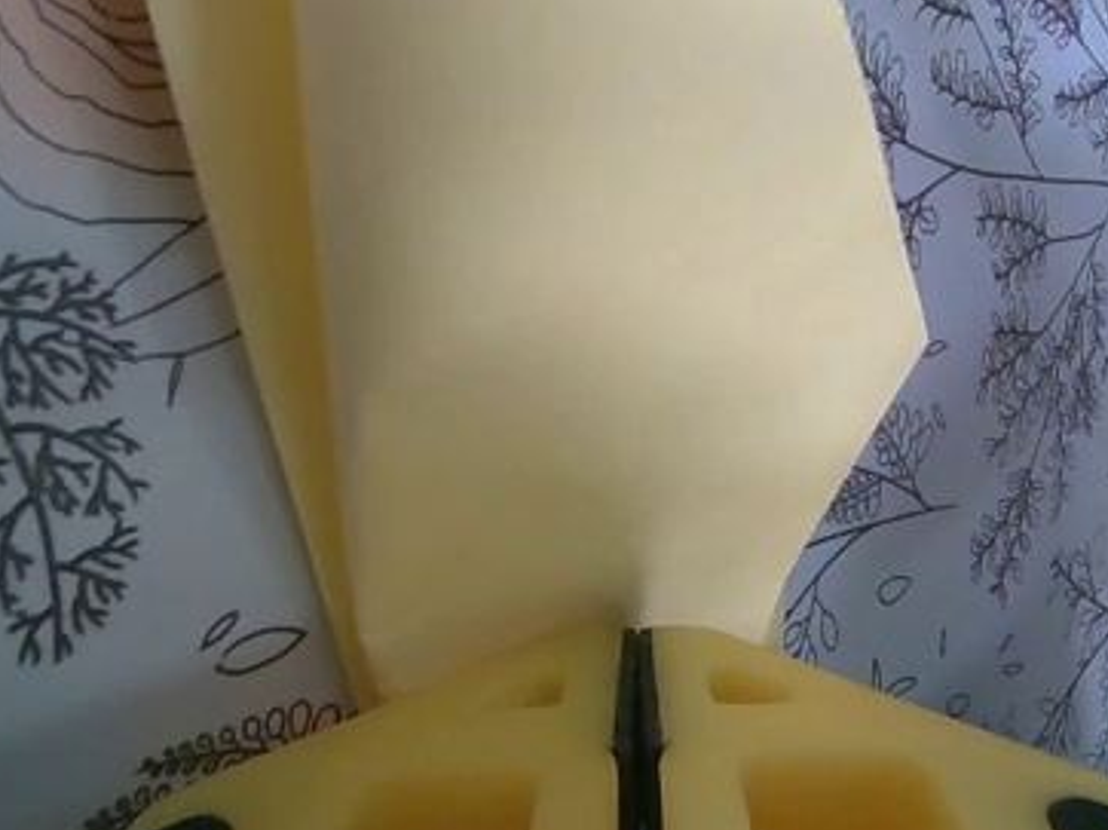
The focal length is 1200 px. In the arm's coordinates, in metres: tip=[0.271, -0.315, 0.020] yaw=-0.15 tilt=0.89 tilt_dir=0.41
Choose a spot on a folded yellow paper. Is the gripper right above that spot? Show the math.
Folded yellow paper: pixel (543, 120)
Where the gripper would land: (576, 658)
Error right in the picture ≈ -0.011 m
Error up in the picture ≈ 0.044 m
Picture right, in the arm's axes = (cos(yaw), sin(yaw)) = (cos(-0.15), sin(-0.15)) = (0.989, -0.149)
Picture up, in the arm's axes = (-sin(yaw), cos(yaw)) = (0.149, 0.989)
Move = error right * picture right + error up * picture up = -0.011 * (0.989, -0.149) + 0.044 * (0.149, 0.989) = (-0.004, 0.045) m
Goal = tip + move = (0.271, -0.315) + (-0.004, 0.045) = (0.267, -0.270) m
Distance to move = sqrt((-0.004)^2 + 0.045^2) = 0.045 m
Lined up (within 0.02 m)? 0.045 >= 0.02, so no
